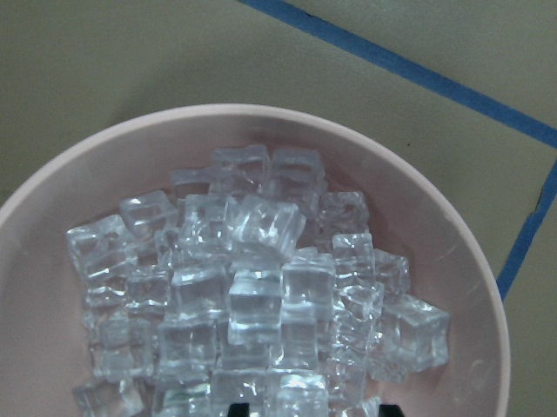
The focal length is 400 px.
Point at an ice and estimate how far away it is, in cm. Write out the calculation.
Location: (148, 213)
Opposite edges: (126, 224), (170, 202)
Size in the image = sqrt((170 - 126)^2 + (224 - 202)^2) = 49 px
Real size: about 2.2 cm
Distance from the camera = focal length * real size / size in the image = 400 * 2.2 / 49 = 18.0 cm
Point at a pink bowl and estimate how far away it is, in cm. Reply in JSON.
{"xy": [126, 160], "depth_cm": 15.3}
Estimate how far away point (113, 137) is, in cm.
13.1
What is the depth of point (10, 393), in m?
0.16
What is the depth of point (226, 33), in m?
0.22
